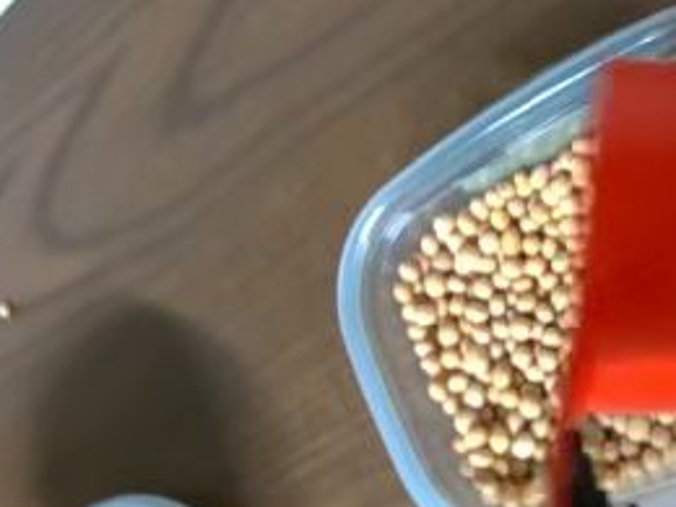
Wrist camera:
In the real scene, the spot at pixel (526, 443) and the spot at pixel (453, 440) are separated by 22 millimeters, point to point.
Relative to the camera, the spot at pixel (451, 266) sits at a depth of 256 millimeters.
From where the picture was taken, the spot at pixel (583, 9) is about 281 millimeters away.
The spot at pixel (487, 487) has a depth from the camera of 237 millimeters.
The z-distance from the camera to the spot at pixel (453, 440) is 247 millimeters.
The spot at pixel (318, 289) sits 354 millimeters from the camera.
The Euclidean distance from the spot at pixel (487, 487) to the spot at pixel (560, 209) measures 83 millimeters.
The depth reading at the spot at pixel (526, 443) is 237 millimeters.
